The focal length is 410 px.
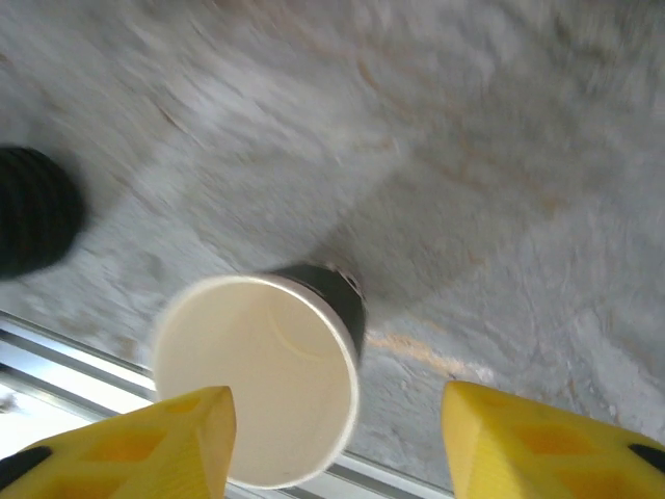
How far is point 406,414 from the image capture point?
26.0 cm

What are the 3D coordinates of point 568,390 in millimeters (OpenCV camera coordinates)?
(137, 82, 235)

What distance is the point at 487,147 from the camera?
0.226 m

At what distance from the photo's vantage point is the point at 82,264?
30.0cm

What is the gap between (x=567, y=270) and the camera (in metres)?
0.226

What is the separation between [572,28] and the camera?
0.684 ft

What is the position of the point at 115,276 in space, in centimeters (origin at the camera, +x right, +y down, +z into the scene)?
(-16.0, 1.9, 29.5)

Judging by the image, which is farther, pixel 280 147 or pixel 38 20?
pixel 38 20

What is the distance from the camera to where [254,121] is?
0.254 metres

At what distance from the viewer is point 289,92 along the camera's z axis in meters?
0.247

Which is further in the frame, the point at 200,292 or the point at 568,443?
the point at 200,292

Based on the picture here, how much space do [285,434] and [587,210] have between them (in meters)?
0.195

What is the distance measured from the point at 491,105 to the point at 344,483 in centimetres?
26.0

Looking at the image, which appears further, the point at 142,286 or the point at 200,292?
the point at 142,286

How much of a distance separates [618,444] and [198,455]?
0.227ft

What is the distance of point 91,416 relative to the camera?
32.2cm

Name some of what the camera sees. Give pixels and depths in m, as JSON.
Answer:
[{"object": "cup", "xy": [260, 379], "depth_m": 0.217}]

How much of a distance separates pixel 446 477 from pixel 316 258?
165mm
